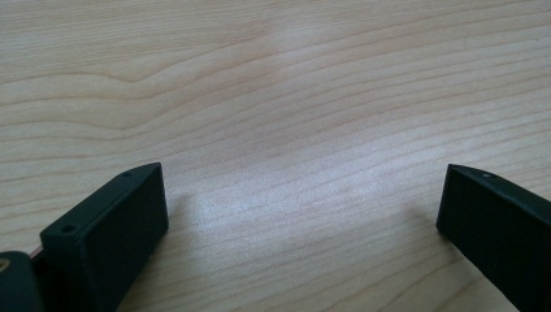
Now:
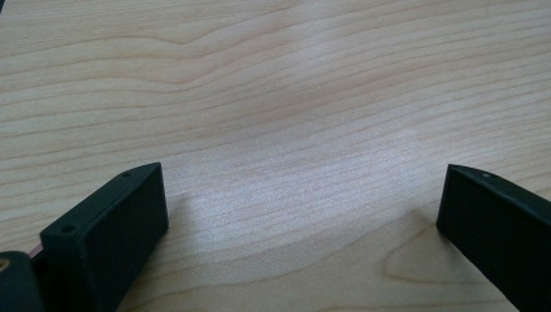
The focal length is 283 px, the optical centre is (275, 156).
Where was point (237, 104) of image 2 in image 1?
[185, 154]
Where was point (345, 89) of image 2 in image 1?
[305, 135]
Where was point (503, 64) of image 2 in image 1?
[480, 105]
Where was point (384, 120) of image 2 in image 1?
[345, 173]
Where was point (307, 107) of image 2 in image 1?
[262, 157]
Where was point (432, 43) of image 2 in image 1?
[404, 80]
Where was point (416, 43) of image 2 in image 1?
[387, 80]
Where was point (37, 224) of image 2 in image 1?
out of view
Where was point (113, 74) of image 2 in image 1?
[54, 118]
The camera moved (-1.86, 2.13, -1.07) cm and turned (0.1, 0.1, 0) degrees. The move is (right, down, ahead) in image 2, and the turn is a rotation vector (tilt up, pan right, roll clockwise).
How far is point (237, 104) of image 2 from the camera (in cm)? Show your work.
Match in image 1: (185, 154)
Lens distortion: small
Without the rotation = (185, 154) rotated by (-0.1, -0.1, 0) degrees = (184, 154)
Parallax in x = 184 - 237 = -53 px
Pixels from centre = 184 - 275 = -91 px
Depth = (focal length * move right - pixels from centre * move ahead) / parallax = (283 * (-1.86) - (-91) * (-1.07)) / (-53) = (-526.38 - 97.37) / (-53) = -623.75 / (-53) = 11.8 cm
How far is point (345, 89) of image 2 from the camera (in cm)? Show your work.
Match in image 1: (305, 135)
Lens distortion: small
Without the rotation = (305, 135) rotated by (-0.1, -0.1, 0) degrees = (304, 136)
Parallax in y = 136 - 89 = 47 px
Pixels from centre = 136 - 156 = -20 px
Depth = (focal length * move down - pixels from centre * move ahead) / parallax = (283 * 2.13 - (-20) * (-1.07)) / 47 = (602.79 - 21.4) / 47 = 581.39 / 47 = 12.4 cm
